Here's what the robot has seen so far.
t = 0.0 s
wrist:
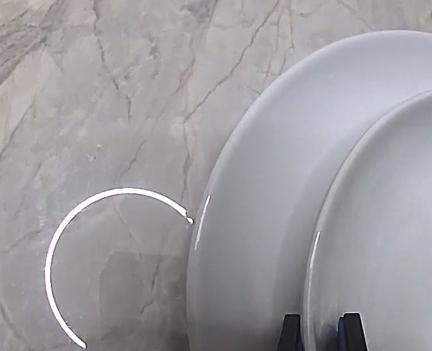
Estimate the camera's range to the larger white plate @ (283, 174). 4.8 inches
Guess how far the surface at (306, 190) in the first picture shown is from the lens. 4.9 inches
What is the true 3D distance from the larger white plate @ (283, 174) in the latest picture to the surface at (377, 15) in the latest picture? 4.3 inches
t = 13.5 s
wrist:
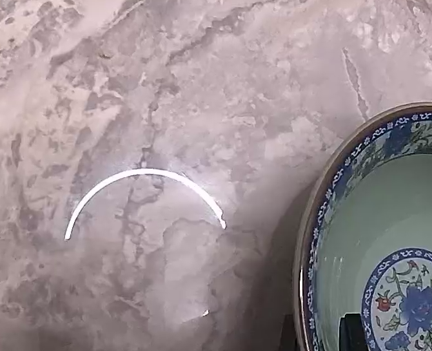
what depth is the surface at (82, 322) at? 5.0 inches
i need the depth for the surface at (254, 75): 6.5 inches
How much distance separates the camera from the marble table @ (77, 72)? 5.8 inches
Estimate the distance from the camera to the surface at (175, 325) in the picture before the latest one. 4.9 inches
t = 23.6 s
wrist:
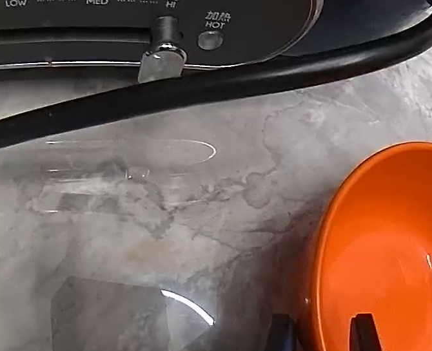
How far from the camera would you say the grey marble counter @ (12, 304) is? 4.2 inches
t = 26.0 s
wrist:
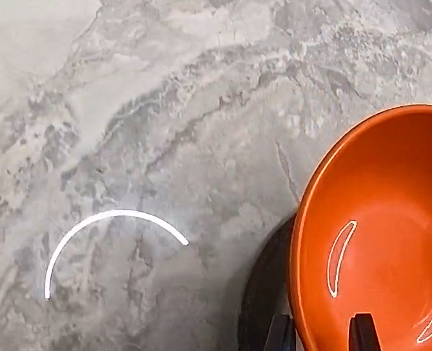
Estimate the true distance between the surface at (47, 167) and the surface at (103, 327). 3.5 inches
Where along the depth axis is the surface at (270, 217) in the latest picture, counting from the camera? 9.3 inches
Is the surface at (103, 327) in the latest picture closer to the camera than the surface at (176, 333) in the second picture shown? Nope
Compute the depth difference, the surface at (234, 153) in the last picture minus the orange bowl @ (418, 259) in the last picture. 3.8 inches
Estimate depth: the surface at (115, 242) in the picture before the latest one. 4.8 inches
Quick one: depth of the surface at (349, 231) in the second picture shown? 5.6 inches
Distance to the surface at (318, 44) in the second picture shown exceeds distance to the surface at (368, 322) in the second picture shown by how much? 1.6 inches
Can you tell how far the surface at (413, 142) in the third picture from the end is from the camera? 5.7 inches
